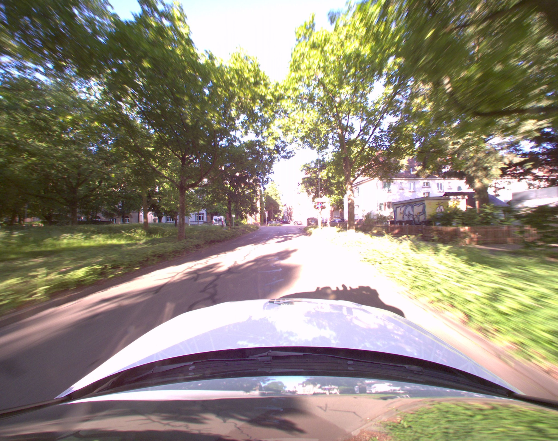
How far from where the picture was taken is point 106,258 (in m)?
6.00

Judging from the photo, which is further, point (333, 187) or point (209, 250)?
point (333, 187)

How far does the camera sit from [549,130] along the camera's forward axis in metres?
3.48

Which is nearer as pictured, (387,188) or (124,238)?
(124,238)

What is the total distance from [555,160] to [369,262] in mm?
16647

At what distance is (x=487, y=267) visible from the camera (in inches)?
138

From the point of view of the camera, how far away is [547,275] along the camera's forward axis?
2790mm

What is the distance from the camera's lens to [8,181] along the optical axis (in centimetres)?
1643

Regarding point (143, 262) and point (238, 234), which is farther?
point (238, 234)

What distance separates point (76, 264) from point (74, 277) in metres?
0.74

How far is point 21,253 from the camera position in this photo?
8.40m

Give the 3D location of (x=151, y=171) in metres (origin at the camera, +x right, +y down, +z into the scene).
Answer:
(-7.34, -2.64, 11.69)

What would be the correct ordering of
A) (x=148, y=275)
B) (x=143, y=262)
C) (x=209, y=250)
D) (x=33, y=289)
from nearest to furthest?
(x=33, y=289) → (x=148, y=275) → (x=143, y=262) → (x=209, y=250)

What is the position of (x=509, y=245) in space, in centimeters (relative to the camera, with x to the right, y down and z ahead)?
(949, 108, 876)

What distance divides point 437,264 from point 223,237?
13913mm

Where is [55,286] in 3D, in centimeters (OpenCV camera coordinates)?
(-485, 142, 445)

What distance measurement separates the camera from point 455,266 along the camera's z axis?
13.2ft

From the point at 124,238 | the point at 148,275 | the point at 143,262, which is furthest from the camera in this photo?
the point at 124,238

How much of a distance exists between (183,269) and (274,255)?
3766mm

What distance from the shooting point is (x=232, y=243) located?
1521 centimetres

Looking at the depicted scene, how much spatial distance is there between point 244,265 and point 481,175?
1478 centimetres

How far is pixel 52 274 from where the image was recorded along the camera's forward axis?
4600 mm

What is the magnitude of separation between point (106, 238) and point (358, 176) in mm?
16168
